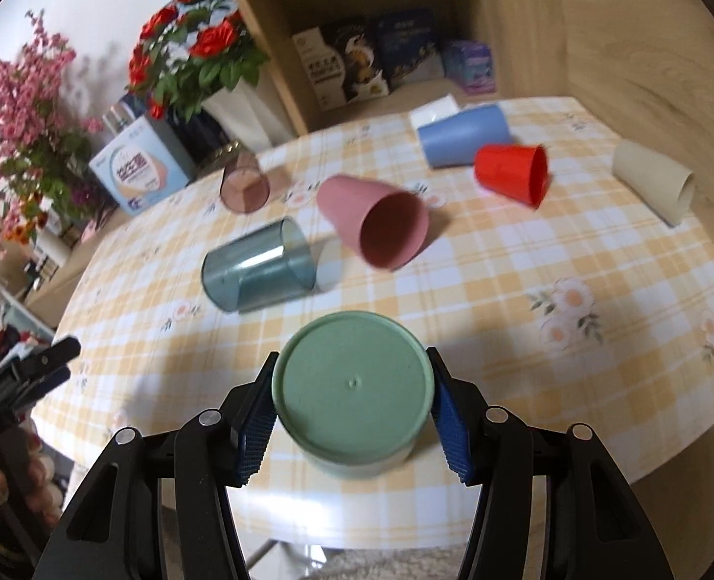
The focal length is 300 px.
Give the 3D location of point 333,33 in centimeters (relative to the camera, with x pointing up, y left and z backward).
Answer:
(57.2, 4.9, -49.3)

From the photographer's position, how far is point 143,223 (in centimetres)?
56.0

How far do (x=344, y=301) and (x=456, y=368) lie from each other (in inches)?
4.41

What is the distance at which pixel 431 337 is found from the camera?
220mm

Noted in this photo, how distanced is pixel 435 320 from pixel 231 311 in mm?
186

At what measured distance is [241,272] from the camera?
0.245 m

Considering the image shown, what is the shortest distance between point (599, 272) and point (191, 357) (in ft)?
1.314

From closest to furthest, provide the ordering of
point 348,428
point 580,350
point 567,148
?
point 348,428, point 580,350, point 567,148

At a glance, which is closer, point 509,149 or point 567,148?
point 509,149

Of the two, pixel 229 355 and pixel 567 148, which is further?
pixel 567 148

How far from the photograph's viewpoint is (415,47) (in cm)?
56.6

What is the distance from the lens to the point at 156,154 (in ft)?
1.909

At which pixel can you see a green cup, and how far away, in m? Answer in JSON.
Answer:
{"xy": [352, 392], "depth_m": 0.097}

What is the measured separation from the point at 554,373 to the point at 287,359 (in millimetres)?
180

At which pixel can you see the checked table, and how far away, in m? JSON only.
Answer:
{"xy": [528, 274], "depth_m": 0.224}

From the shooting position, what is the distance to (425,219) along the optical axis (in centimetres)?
25.4

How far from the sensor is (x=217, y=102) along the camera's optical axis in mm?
434

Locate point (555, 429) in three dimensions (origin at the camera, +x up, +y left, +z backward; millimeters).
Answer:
(-92, -130, -151)

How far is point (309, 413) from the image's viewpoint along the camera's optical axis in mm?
93
